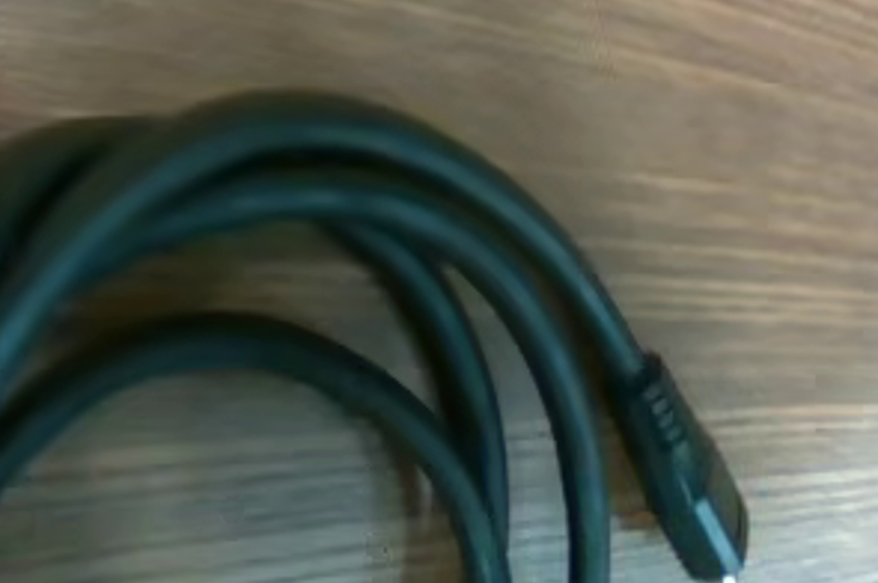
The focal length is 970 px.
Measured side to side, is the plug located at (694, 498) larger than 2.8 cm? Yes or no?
no

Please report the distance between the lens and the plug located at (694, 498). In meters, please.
approx. 0.135 m

